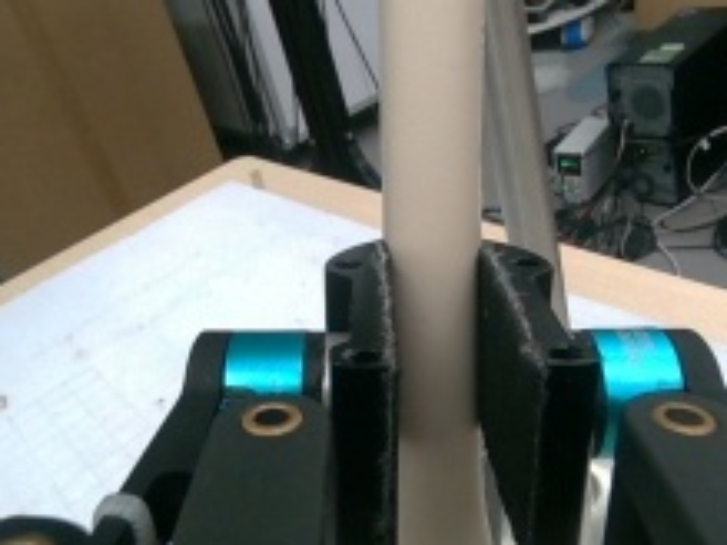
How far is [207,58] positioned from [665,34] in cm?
139.8

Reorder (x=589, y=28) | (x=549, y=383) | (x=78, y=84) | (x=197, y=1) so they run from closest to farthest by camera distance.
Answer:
(x=549, y=383) → (x=78, y=84) → (x=197, y=1) → (x=589, y=28)

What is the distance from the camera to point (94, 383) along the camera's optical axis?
56.6cm

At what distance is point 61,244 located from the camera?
2.17 m

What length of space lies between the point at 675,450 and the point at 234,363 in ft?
0.16

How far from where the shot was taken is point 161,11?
2.08 m

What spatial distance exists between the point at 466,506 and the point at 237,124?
7.965 feet

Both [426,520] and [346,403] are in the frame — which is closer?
[346,403]

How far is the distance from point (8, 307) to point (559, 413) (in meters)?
0.75

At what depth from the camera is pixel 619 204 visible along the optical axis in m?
1.80

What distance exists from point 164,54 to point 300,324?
1.79 metres

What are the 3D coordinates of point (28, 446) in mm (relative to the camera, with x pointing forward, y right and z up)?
(516, -242, -126)

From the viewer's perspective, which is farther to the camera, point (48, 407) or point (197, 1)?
point (197, 1)

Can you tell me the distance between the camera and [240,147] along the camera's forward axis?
2.48 meters

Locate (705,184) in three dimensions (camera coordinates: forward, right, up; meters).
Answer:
(1.711, 0.809, 0.208)

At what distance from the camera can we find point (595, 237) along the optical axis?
1702mm

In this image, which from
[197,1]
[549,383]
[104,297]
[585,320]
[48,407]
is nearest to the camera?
[549,383]

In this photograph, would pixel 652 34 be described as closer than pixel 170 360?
No

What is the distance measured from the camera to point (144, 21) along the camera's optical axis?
2066 millimetres

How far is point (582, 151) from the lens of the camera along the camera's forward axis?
1.77 m

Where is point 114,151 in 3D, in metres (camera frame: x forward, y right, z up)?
(2.131, -0.737, 0.359)

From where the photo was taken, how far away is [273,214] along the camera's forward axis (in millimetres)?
742

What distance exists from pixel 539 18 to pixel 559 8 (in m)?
0.10
